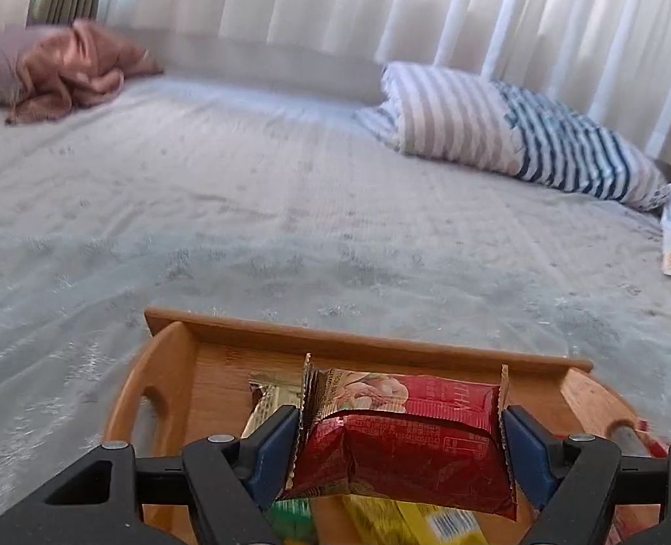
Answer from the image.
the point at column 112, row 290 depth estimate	14 inches
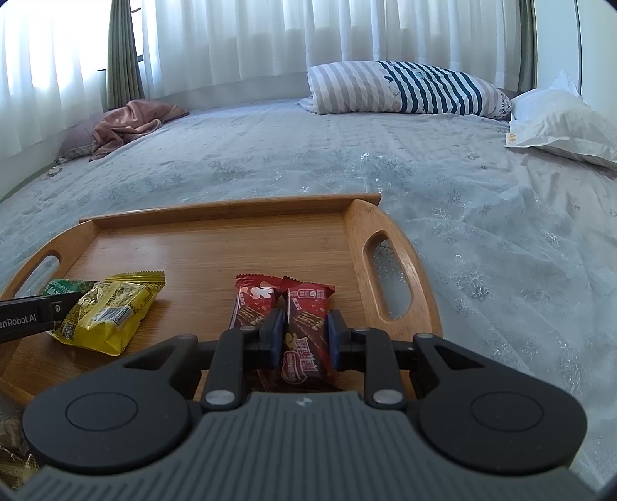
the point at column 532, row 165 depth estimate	18 inches
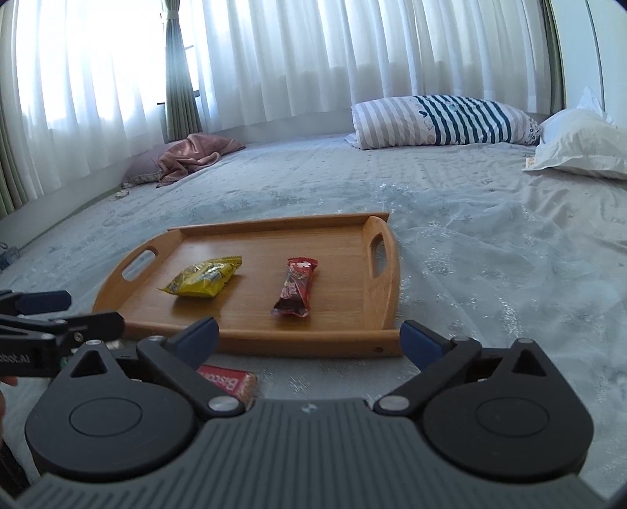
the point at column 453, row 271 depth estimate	11 inches
